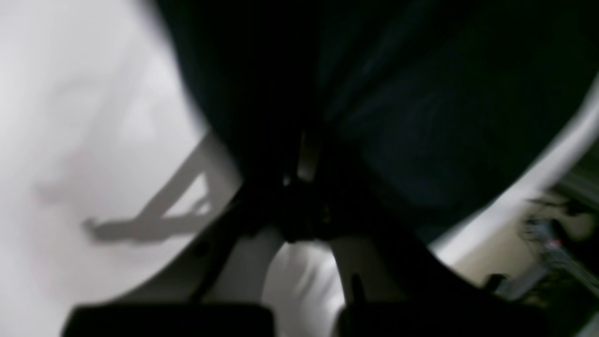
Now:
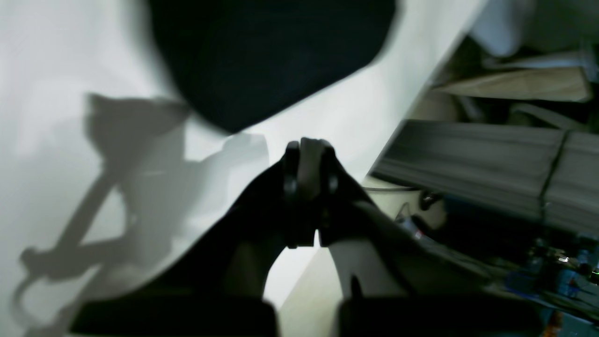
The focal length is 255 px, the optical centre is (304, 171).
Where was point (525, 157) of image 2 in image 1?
out of view
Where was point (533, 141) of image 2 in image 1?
out of view
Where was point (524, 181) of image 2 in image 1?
out of view
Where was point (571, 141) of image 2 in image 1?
out of view
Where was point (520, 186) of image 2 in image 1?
out of view
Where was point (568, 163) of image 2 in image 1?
out of view
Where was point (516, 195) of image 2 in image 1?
out of view
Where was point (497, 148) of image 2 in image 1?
out of view
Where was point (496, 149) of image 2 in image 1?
out of view
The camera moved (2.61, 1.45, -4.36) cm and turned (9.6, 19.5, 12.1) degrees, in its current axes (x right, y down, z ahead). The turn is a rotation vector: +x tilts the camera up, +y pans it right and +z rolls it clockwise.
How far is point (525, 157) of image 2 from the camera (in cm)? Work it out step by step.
In image 1: out of view, so can't triangulate
Depth by eye ≈ 21.8 cm
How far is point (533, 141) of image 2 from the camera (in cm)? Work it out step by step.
In image 1: out of view, so can't triangulate
Depth by eye ≈ 21.7 cm
